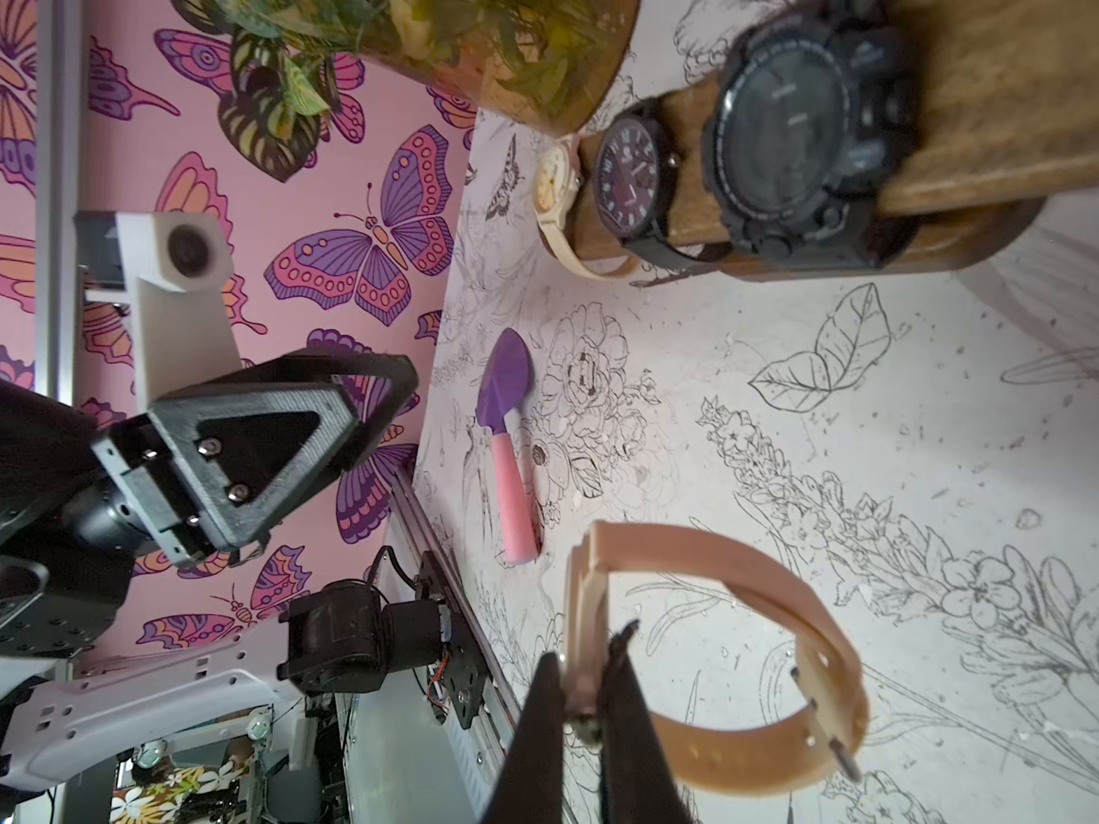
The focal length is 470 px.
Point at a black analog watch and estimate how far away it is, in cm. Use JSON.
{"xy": [637, 164], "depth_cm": 17.6}
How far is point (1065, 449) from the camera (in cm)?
14.3
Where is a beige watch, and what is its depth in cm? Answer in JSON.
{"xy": [558, 182], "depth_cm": 22.0}
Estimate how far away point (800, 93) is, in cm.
11.5
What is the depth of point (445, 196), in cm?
68.8
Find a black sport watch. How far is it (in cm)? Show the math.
Pixel: (810, 129)
Edge pixels: (703, 136), (914, 134)
Size in pixels = √((914 - 703)² + (136 - 134)²) = 211 px
Real size ≈ 5.1 cm
Depth = focal length · real size / size in pixels = 470 · 5.1 / 211 = 11.4 cm
